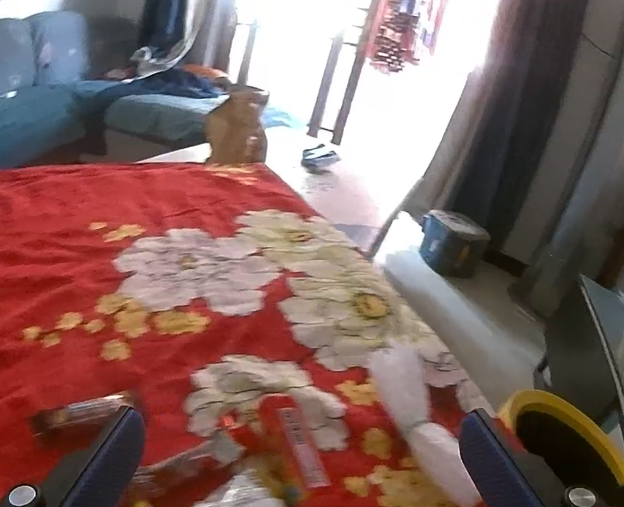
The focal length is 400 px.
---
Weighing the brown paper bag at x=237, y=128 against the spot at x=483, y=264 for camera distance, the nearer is the brown paper bag at x=237, y=128.
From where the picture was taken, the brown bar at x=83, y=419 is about 19.1 cm away.
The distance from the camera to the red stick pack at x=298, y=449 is 20.4 cm.
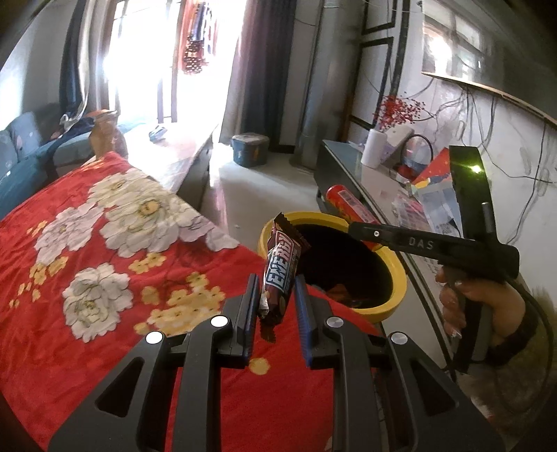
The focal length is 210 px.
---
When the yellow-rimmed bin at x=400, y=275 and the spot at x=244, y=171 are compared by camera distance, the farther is the spot at x=244, y=171.
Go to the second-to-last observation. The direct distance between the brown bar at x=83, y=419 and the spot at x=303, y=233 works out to 35.4 cm.
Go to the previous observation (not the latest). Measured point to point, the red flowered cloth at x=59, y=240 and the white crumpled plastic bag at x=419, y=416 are 38.3 cm apart.
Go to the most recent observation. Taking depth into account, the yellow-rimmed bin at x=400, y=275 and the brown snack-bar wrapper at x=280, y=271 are 31.3 cm apart.
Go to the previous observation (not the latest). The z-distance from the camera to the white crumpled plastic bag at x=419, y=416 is 25.0 cm.
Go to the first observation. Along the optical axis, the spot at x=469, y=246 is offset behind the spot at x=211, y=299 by 144.0 cm.
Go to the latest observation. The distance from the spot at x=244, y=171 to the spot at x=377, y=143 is 111.6 cm.
